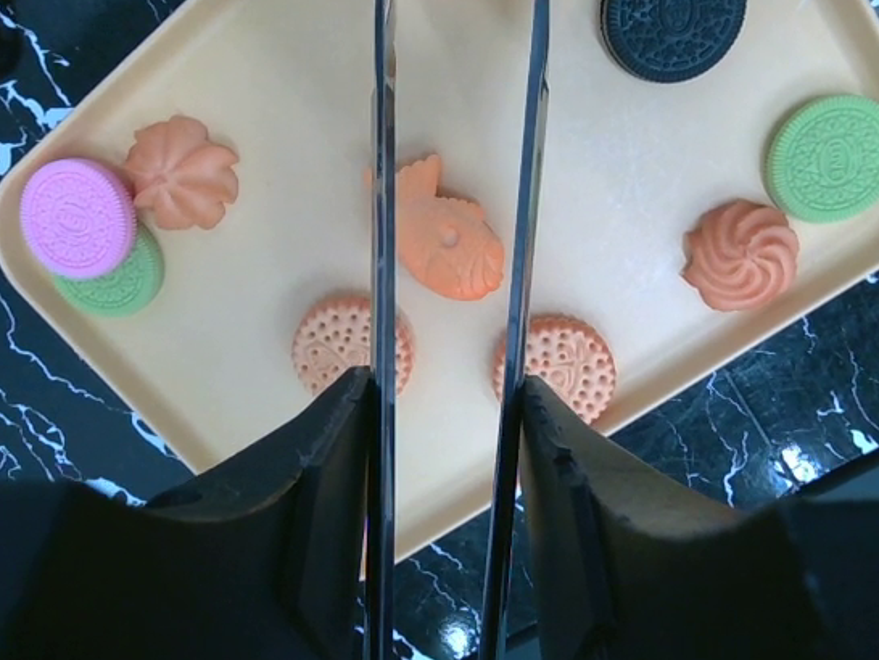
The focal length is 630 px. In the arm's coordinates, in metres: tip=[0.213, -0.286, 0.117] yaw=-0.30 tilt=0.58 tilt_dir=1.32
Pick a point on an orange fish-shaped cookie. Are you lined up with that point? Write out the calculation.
Orange fish-shaped cookie: at (448, 248)
Where the gripper would land: (459, 293)
Offset right in the image ≈ -0.005 m
Offset up in the image ≈ 0.016 m
Image right, in the arm's axes = (cos(yaw), sin(yaw)) = (cos(-0.30), sin(-0.30)) = (0.955, -0.296)
Image up, in the arm's axes = (-sin(yaw), cos(yaw)) = (0.296, 0.955)
Move = offset right × image right + offset up × image up = -0.005 × (0.955, -0.296) + 0.016 × (0.296, 0.955) = (0.000, 0.017) m
Target = tip + move = (0.213, -0.286) + (0.000, 0.017) = (0.213, -0.269) m
Distance to move = √(0.000² + 0.017²) = 0.017 m
Lined up (within 0.02 m)? 0.017 < 0.02, so yes
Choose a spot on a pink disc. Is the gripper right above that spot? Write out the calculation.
Pink disc: at (76, 205)
Where the gripper would land: (459, 293)
Offset right in the image ≈ -0.143 m
Offset up in the image ≈ 0.029 m
Image right, in the arm's axes = (cos(yaw), sin(yaw)) = (cos(-0.30), sin(-0.30)) = (0.955, -0.296)
Image up, in the arm's axes = (-sin(yaw), cos(yaw)) = (0.296, 0.955)
Move = offset right × image right + offset up × image up = -0.143 × (0.955, -0.296) + 0.029 × (0.296, 0.955) = (-0.128, 0.070) m
Target = tip + move = (0.213, -0.286) + (-0.128, 0.070) = (0.085, -0.216) m
Distance to move = √((-0.128)² + 0.070²) = 0.146 m
Lined up (within 0.02 m)? 0.146 ≥ 0.02, so no
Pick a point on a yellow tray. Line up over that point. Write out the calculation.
Yellow tray: at (263, 55)
Where the gripper would land: (459, 293)
Offset right in the image ≈ -0.073 m
Offset up in the image ≈ 0.083 m
Image right, in the arm's axes = (cos(yaw), sin(yaw)) = (cos(-0.30), sin(-0.30)) = (0.955, -0.296)
Image up, in the arm's axes = (-sin(yaw), cos(yaw)) = (0.296, 0.955)
Move = offset right × image right + offset up × image up = -0.073 × (0.955, -0.296) + 0.083 × (0.296, 0.955) = (-0.045, 0.101) m
Target = tip + move = (0.213, -0.286) + (-0.045, 0.101) = (0.168, -0.185) m
Distance to move = √((-0.045)² + 0.101²) = 0.111 m
Lined up before moving (within 0.02 m)? 0.111 ≥ 0.02, so no
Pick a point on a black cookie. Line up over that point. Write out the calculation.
Black cookie: at (673, 4)
Where the gripper would land: (459, 293)
Offset right in the image ≈ 0.068 m
Offset up in the image ≈ 0.098 m
Image right, in the arm's axes = (cos(yaw), sin(yaw)) = (cos(-0.30), sin(-0.30)) = (0.955, -0.296)
Image up, in the arm's axes = (-sin(yaw), cos(yaw)) = (0.296, 0.955)
Move = offset right × image right + offset up × image up = 0.068 × (0.955, -0.296) + 0.098 × (0.296, 0.955) = (0.094, 0.073) m
Target = tip + move = (0.213, -0.286) + (0.094, 0.073) = (0.307, -0.213) m
Distance to move = √(0.094² + 0.073²) = 0.119 m
Lined up before moving (within 0.02 m)? 0.119 ≥ 0.02, so no
